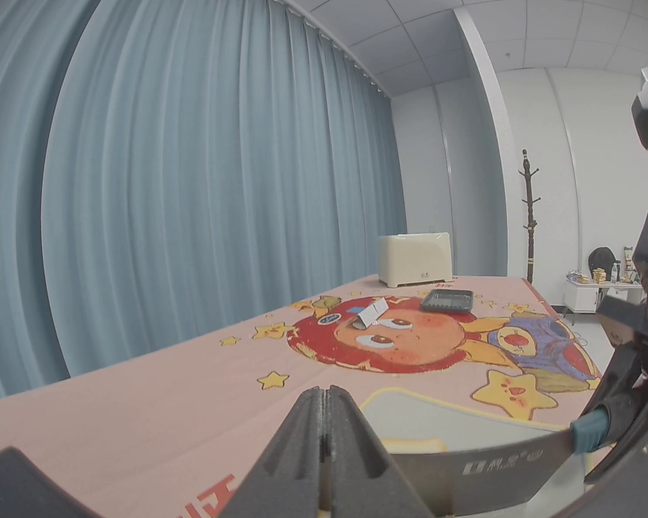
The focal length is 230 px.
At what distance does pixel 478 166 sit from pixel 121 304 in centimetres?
321.2

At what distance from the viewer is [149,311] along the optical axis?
0.714m

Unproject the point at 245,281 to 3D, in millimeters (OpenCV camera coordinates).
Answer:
(-369, 106, 1036)

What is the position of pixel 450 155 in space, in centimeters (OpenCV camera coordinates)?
(152.8, -127.3, 244.4)

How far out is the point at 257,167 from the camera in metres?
1.123

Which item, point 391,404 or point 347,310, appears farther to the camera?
point 347,310

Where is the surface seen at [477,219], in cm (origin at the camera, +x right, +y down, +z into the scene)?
(177.4, -47.5, 235.3)

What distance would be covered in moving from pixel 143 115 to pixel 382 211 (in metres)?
2.094

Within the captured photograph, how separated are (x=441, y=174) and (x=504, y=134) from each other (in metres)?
1.246

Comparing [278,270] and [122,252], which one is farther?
[278,270]

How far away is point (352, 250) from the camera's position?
1810 mm

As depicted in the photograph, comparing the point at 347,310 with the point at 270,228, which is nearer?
the point at 347,310

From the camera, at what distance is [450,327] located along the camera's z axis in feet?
1.131

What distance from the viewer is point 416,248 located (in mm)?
675

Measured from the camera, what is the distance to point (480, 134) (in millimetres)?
2165

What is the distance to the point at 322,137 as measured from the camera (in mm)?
1567

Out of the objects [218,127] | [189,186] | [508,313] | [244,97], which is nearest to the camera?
[508,313]

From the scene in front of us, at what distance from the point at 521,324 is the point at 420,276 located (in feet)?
1.241

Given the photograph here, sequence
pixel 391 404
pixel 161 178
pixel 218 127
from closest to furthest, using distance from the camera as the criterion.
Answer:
pixel 391 404, pixel 161 178, pixel 218 127

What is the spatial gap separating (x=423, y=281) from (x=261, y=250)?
79.0cm

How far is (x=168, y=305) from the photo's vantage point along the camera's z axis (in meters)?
0.739

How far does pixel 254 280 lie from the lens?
105.6cm

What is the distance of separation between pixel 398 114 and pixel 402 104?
15.8cm
